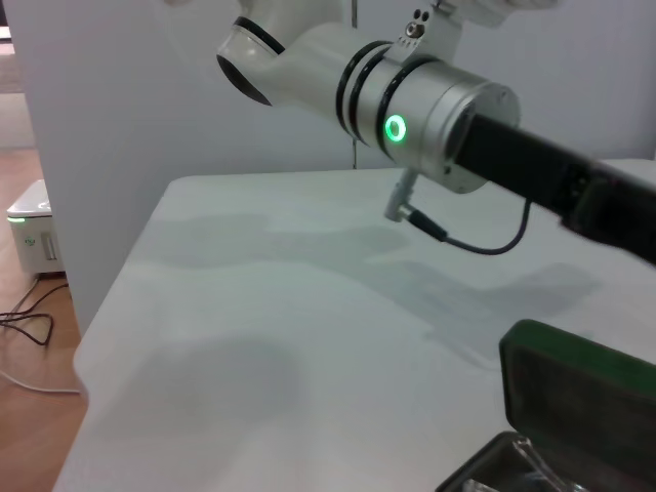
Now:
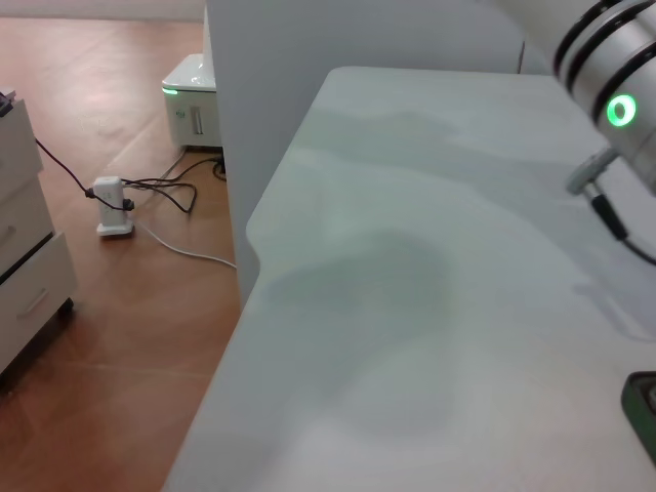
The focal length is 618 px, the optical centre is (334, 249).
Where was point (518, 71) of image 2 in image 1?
[351, 167]
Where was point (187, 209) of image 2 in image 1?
[43, 341]
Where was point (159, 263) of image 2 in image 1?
[14, 407]
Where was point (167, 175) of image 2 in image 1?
[19, 308]
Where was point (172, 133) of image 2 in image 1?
[22, 262]
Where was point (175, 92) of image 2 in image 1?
[22, 220]
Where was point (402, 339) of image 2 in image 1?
[247, 455]
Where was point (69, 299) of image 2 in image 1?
out of view
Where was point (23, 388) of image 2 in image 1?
out of view
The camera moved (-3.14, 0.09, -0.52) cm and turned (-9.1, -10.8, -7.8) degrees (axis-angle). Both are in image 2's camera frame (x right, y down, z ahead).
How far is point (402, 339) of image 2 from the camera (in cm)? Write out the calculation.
Same point in image 1: (247, 455)
Lens distortion: small
Corrected for the turn = (247, 455) rotated by (9.1, 10.8, 7.8) degrees = (346, 344)
Shift in x = 346 - 402 = -56 px
Pixels from centre = 346 - 334 = 12 px
Depth = (focal length * move right - pixels from centre * move ahead) / shift = (618 * (-3.14) - 12 * (-0.52)) / (-56) = (-1940.52 - (-6.24)) / (-56) = -1934.28 / (-56) = 34.5 cm
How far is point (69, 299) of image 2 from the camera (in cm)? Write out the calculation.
Same point in image 1: out of view, so can't triangulate
Depth by eye: about 153.3 cm
